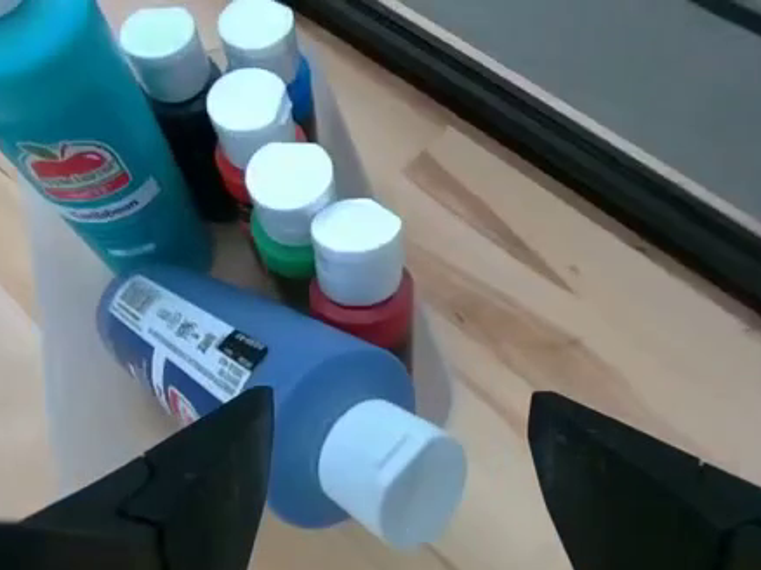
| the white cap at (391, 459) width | 33 millimeters |
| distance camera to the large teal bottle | 145 millimeters |
